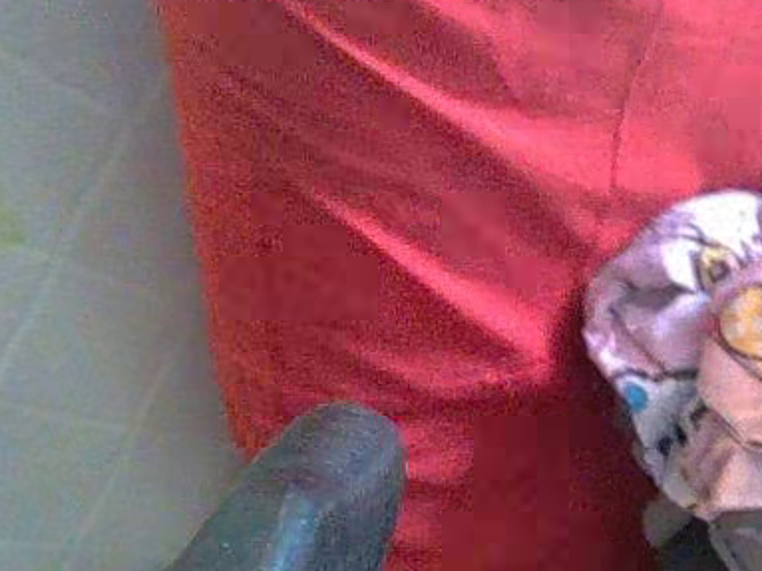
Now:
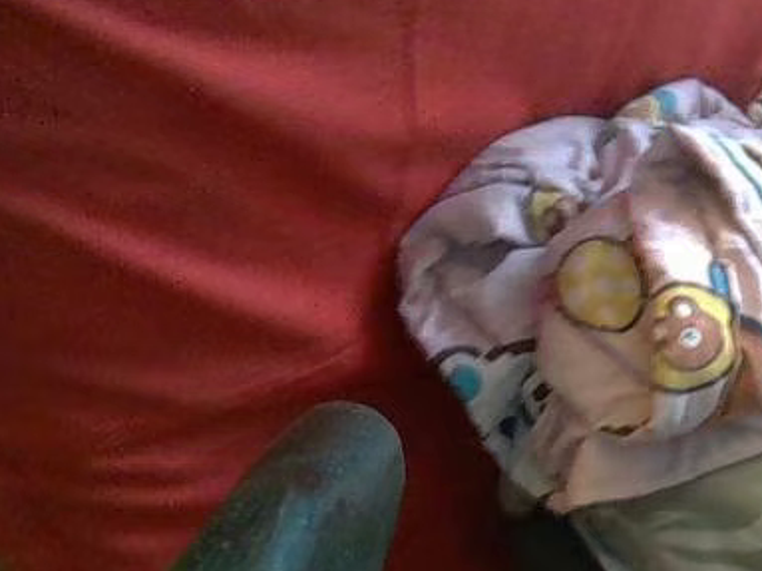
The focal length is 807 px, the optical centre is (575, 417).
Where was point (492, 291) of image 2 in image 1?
[662, 327]
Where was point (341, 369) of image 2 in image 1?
[532, 379]
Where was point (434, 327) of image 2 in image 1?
[611, 352]
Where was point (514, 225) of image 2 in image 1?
[685, 274]
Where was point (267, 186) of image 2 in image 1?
[503, 220]
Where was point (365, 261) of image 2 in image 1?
[560, 293]
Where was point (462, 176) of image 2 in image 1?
[645, 231]
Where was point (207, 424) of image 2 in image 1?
[428, 409]
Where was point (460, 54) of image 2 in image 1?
[655, 130]
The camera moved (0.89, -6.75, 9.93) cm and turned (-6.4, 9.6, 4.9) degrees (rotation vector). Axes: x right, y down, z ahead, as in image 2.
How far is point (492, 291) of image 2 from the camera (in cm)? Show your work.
Match in image 1: (662, 327)
Lens distortion: small
With the camera's turn undone = (662, 327) rotated by (6.4, -9.6, -4.9) degrees = (515, 233)
Parallax in y = 233 − 291 = -58 px
Pixels from centre = 233 − 417 = -184 px
Depth = (focal length × move down − pixels from centre × move ahead) / parallax = (807 × (-6.75) − (-184) × 9.93) / (-58) = (-5447.25 − (-1827.12)) / (-58) = -3620.13 / (-58) = 62.4 cm
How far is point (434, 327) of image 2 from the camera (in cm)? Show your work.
Match in image 1: (611, 352)
Lens distortion: small
With the camera's turn undone = (611, 352) rotated by (6.4, -9.6, -4.9) degrees = (465, 262)
Parallax in y = 262 − 327 = -65 px
Pixels from centre = 262 − 417 = -155 px
Depth = (focal length × move down − pixels from centre × move ahead) / parallax = (807 × (-6.75) − (-155) × 9.93) / (-65) = (-5447.25 − (-1539.15)) / (-65) = -3908.1 / (-65) = 60.1 cm
